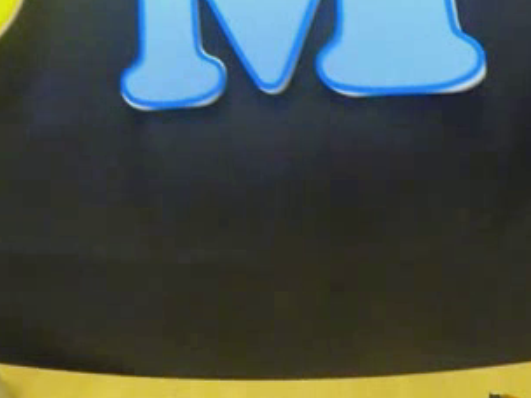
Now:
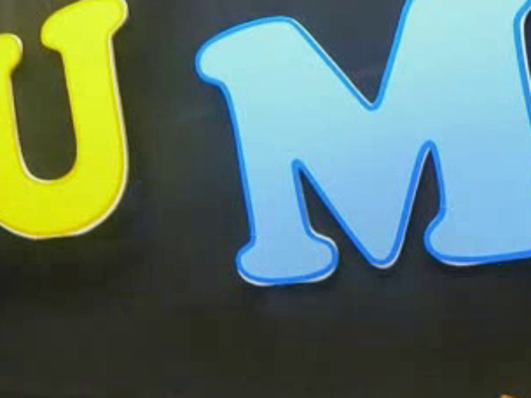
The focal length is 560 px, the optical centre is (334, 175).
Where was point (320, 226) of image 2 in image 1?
[212, 46]
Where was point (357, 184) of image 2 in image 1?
[254, 3]
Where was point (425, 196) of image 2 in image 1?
[322, 19]
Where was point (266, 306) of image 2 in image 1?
[147, 136]
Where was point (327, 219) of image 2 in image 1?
[220, 38]
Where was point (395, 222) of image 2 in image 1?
[289, 44]
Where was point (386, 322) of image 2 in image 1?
[271, 159]
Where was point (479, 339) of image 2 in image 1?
[365, 188]
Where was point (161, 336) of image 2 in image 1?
[34, 174]
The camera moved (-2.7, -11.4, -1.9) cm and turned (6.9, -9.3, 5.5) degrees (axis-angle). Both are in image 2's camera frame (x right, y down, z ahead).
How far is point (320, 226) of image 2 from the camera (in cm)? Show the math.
Same point in image 1: (212, 46)
Lens distortion: too large to triangulate
Estimated depth ≈ 54.0 cm
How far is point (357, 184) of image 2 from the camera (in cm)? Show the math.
Same point in image 1: (254, 3)
Lens distortion: too large to triangulate
Estimated depth ≈ 52.4 cm
